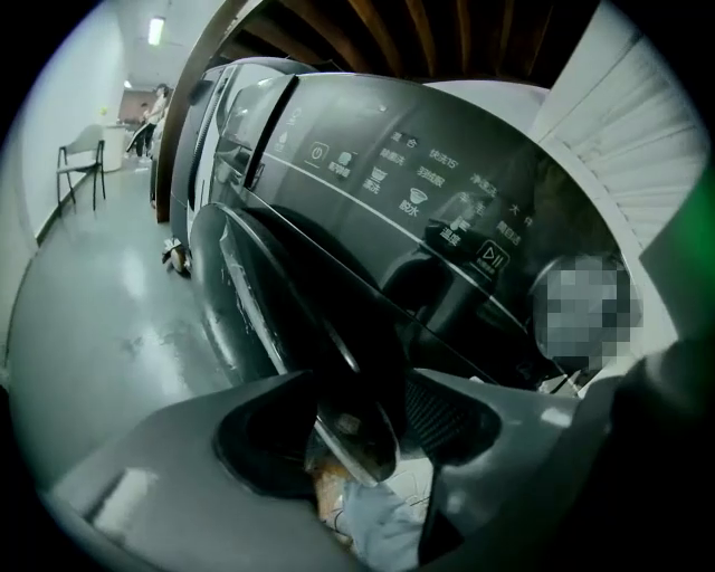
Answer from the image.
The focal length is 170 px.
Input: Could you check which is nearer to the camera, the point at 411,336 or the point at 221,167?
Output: point at 411,336
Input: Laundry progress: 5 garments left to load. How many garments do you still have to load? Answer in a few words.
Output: 5 garments
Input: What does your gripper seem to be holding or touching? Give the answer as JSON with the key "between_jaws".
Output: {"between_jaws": "edge of a dark, rounded door"}
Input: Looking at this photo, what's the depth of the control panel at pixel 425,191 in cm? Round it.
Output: 8
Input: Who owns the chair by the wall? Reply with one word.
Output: Unknown
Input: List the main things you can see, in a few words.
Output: Washing machine, chair, person, ceiling light, light-blue cloth
